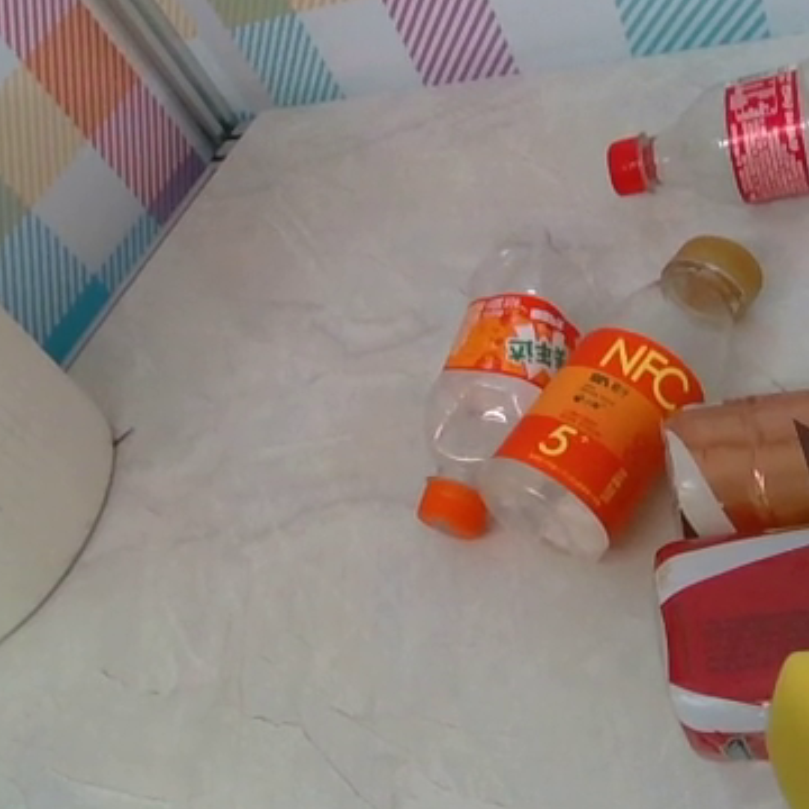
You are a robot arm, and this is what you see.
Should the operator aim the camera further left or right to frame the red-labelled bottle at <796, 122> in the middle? right
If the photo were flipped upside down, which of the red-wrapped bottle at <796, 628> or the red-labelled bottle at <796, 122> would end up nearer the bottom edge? the red-labelled bottle
